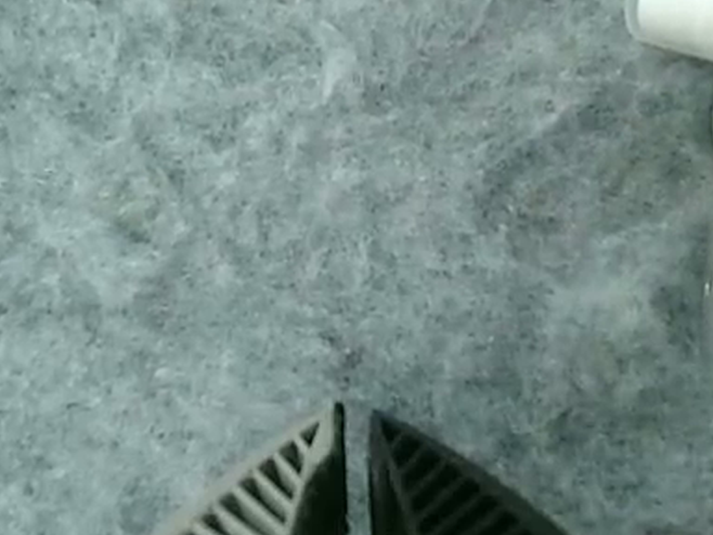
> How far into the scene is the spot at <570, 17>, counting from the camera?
6.3 inches.
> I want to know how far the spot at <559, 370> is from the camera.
5.6 inches.
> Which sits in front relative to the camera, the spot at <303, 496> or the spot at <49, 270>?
The spot at <303, 496>.
